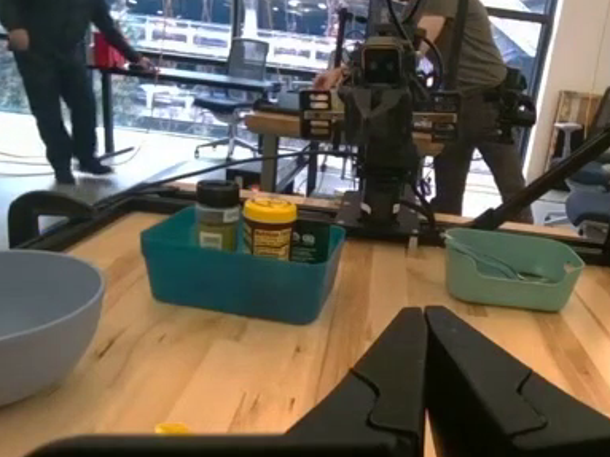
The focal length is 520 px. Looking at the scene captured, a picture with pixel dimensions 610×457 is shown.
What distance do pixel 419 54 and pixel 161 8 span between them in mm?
4124

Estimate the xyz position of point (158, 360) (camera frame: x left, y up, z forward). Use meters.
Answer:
(0.116, -0.107, 0.435)

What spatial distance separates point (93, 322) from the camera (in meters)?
0.381

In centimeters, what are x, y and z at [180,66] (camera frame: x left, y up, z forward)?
(96.8, 129.7, 434.0)

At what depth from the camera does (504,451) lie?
57mm

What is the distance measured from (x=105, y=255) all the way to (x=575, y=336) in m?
0.533

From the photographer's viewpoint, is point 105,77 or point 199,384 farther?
point 105,77

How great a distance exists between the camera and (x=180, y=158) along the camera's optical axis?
4456 mm

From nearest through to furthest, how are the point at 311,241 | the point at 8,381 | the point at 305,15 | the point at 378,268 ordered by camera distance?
the point at 8,381
the point at 311,241
the point at 378,268
the point at 305,15

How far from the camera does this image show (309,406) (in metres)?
0.385

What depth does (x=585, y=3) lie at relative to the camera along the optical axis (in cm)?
352.2

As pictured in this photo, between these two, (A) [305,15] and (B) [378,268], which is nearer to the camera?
(B) [378,268]

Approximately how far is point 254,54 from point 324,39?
55.8cm

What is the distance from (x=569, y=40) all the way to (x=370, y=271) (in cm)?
383.4

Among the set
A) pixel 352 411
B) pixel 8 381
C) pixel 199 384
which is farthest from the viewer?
pixel 199 384

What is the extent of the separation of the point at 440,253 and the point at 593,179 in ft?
9.251

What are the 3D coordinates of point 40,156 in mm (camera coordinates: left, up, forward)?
(2019, 552, 4343)

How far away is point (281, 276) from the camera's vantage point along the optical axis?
48.5 centimetres

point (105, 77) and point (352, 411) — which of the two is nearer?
point (352, 411)

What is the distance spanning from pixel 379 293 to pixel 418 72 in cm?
27.4

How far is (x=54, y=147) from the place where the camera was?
352.0 centimetres

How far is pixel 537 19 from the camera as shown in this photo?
3745mm

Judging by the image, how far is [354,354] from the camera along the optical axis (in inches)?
17.96
